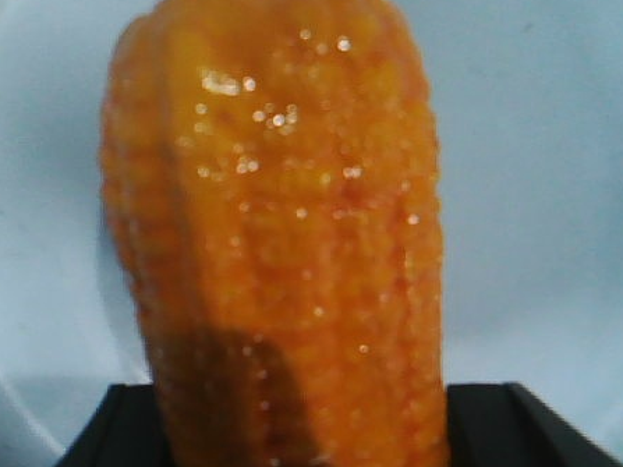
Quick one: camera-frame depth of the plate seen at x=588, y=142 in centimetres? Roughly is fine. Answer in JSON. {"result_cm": 14}
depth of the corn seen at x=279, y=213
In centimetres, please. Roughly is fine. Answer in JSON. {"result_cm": 8}
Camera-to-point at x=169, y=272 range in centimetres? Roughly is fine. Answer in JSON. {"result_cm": 8}
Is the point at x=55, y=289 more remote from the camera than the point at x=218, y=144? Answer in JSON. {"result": true}
